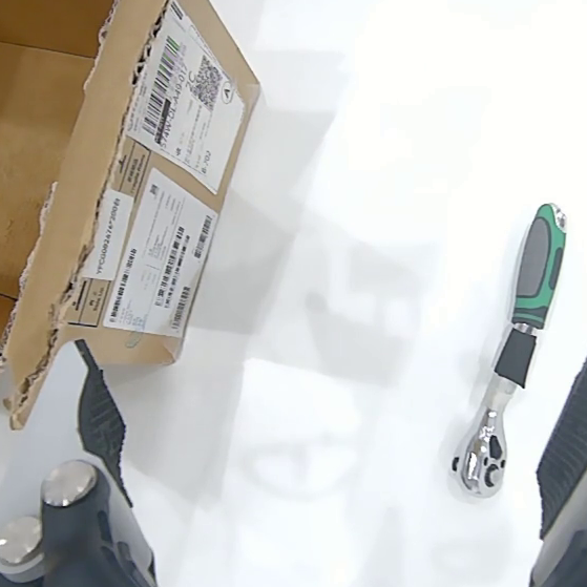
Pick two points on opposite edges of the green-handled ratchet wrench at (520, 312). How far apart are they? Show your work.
Real size: about 20.4 cm
Opposite edges: (470, 495), (551, 203)
Apparent size = sqrt((551 - 470)^2 + (495 - 203)^2) = 303 px
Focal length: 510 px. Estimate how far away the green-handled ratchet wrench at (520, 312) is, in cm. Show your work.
Distance from the camera = focal length * real size / apparent size = 510 * 20.4 / 303 = 34.3 cm
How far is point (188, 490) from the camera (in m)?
0.377
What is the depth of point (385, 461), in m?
0.360
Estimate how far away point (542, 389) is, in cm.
35.1
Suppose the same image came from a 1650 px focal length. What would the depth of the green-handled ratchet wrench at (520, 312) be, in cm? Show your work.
Distance from the camera = focal length * real size / apparent size = 1650 * 20.4 / 303 = 111.1 cm
